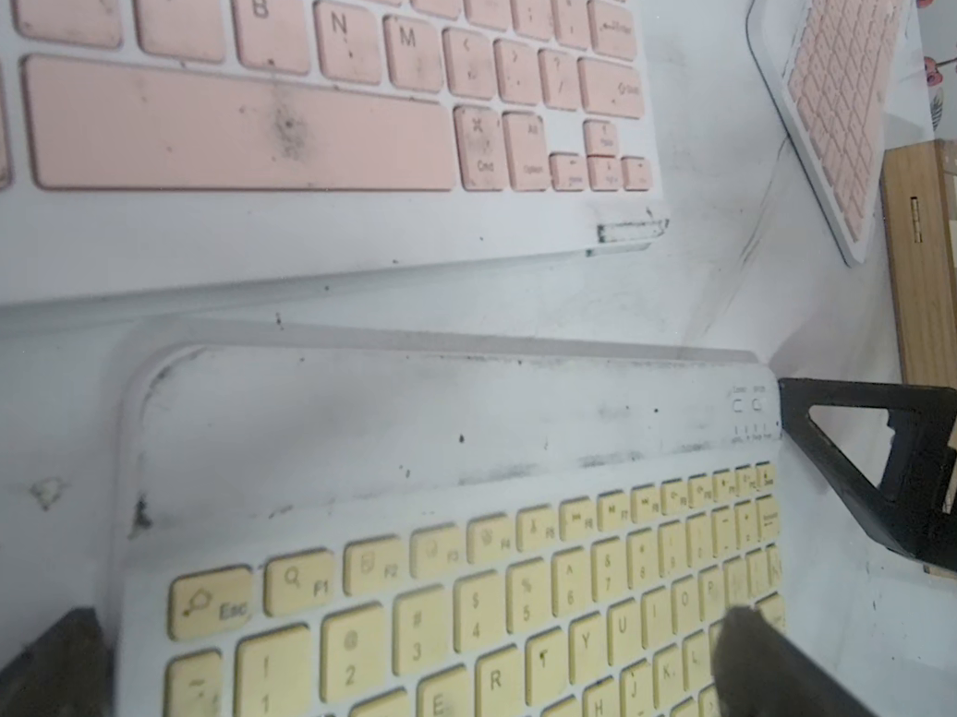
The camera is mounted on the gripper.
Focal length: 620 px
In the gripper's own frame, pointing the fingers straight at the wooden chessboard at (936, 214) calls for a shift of 302 mm right and 35 mm down.
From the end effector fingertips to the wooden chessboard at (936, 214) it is 412 mm.
